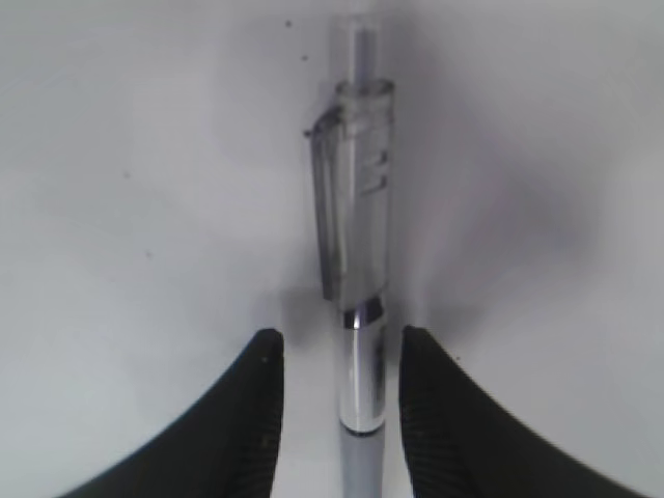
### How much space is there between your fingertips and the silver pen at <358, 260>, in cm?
3.1 cm.

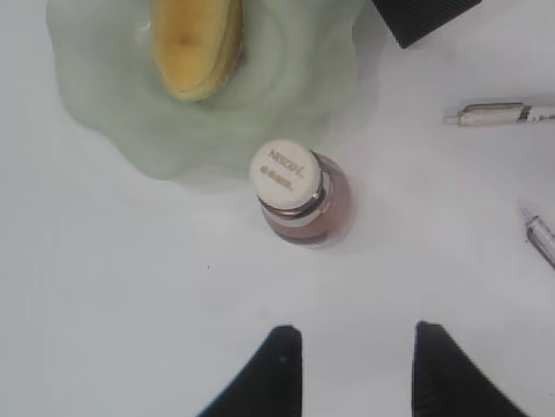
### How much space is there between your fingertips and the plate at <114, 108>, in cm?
34.2 cm.

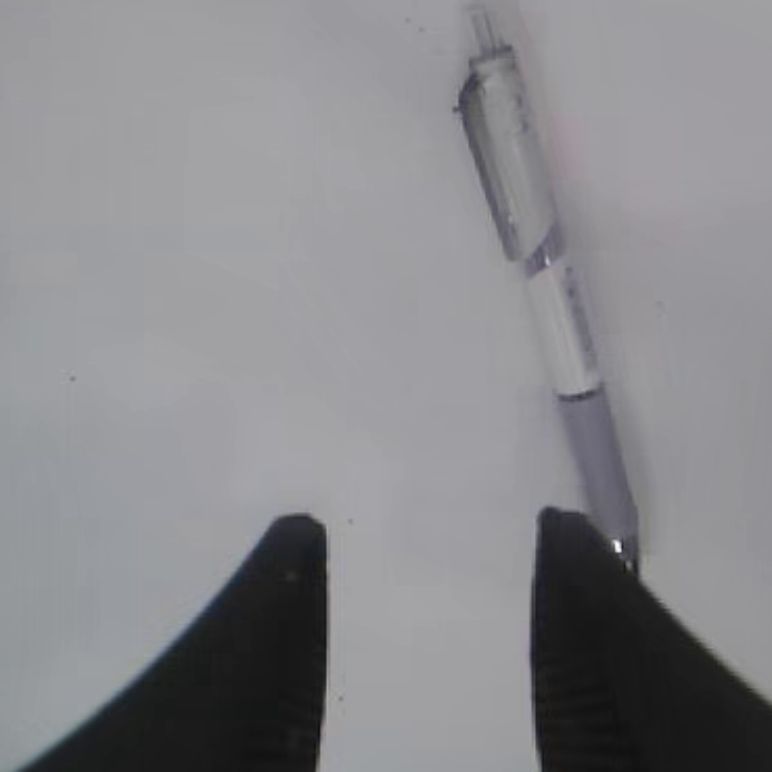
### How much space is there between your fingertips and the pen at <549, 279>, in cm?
13.2 cm.

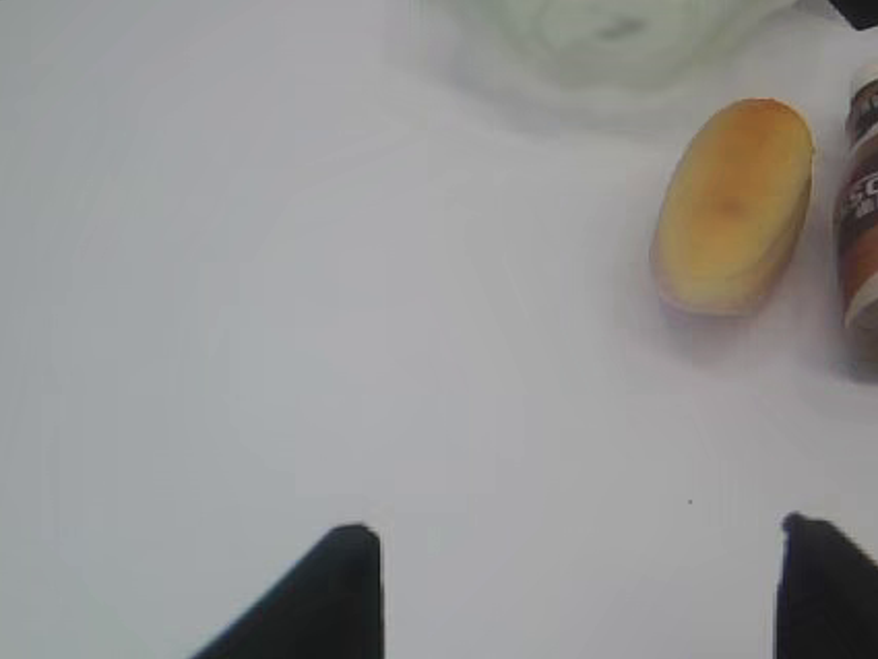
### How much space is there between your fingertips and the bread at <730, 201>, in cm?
30.4 cm.

